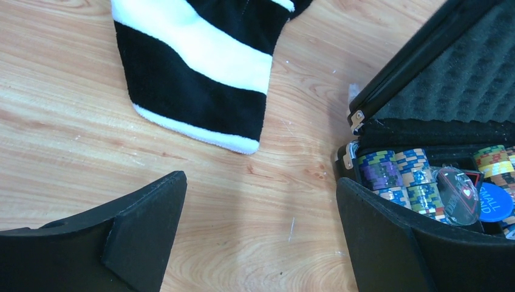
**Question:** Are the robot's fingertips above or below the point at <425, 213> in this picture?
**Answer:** Above.

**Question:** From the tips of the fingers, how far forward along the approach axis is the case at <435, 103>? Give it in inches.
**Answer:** Approx. 5.4 in.

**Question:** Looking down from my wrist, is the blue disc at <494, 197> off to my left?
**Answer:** No.

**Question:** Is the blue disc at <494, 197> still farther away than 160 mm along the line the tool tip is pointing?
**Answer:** No.

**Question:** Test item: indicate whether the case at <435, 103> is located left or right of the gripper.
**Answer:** Right.

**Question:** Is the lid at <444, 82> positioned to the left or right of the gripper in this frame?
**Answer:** Right.

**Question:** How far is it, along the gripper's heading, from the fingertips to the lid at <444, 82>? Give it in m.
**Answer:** Approx. 0.133 m.

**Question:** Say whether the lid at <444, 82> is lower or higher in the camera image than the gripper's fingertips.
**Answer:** Higher.

